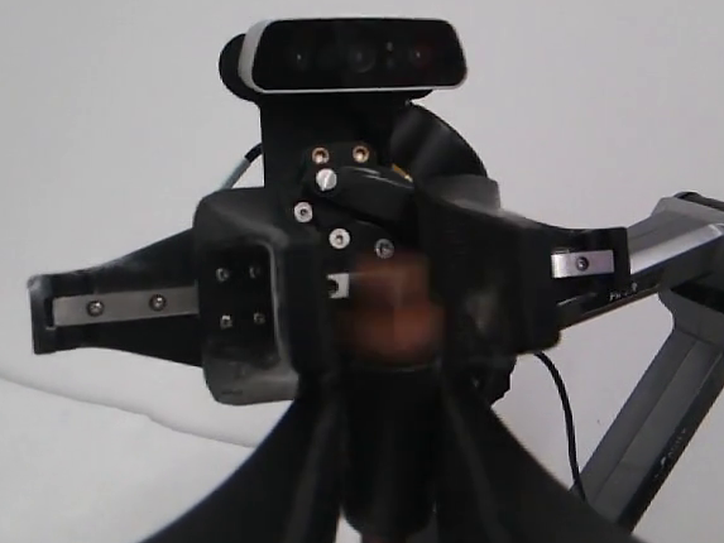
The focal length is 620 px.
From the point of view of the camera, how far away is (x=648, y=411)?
1.560 feet

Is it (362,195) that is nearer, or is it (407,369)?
(407,369)

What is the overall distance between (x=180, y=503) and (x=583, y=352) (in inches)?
17.98

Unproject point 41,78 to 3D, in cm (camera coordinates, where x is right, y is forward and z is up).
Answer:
(-30.8, 60.4, 18.6)

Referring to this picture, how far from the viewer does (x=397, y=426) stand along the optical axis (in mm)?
105

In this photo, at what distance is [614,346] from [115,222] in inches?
21.92

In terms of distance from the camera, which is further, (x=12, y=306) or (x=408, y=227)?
(x=12, y=306)

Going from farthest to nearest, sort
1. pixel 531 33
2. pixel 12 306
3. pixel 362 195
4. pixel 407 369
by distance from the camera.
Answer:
pixel 12 306 → pixel 531 33 → pixel 362 195 → pixel 407 369

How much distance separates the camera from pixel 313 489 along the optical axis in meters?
0.081

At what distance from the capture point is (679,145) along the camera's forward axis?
0.588 m

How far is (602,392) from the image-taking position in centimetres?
72.2

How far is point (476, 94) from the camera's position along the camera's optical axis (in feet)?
1.863

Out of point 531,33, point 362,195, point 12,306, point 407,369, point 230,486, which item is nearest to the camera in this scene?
point 230,486

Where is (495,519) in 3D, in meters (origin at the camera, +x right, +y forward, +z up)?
(0.015, 0.071, -0.028)

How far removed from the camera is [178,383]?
29.44 inches

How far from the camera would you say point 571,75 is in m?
0.565

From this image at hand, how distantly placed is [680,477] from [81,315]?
0.727 metres

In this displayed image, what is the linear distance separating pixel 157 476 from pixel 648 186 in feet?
1.895

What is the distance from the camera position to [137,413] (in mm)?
764

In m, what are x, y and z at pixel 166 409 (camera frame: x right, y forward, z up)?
(-0.232, 0.760, -0.164)

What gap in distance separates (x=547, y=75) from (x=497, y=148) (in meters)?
0.079

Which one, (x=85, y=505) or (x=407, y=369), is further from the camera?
(x=85, y=505)

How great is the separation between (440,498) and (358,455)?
0.049 feet
